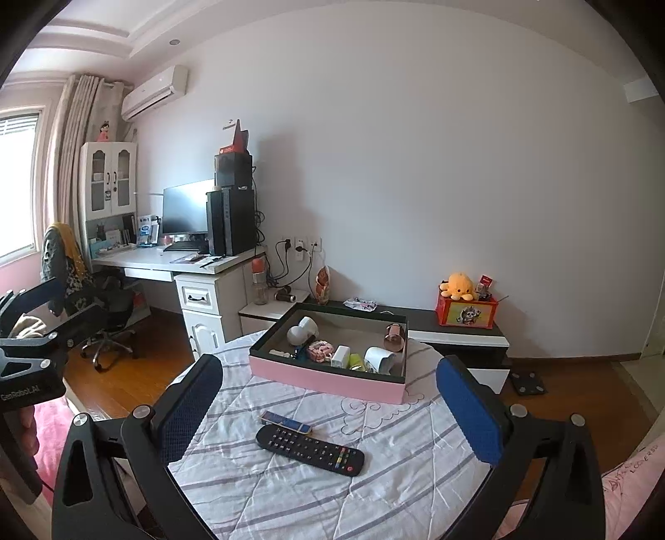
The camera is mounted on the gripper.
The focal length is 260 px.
**how much further is the spot at 196,215 than the spot at 233,216 from the cam
[meters]**
Around 0.22m deeper.

**Estimate the camera's range to the spot at 199,452. [meters]**
Estimated at 0.27m.

**Answer this for the image: the spot at 134,351 closer to the camera than the spot at 207,287?**
no

**Say the depth of the spot at 518,377. [meters]**
It's about 1.27m away.

**Compute the depth of the spot at 379,79 in camera coordinates. [meters]**
Around 1.14m.

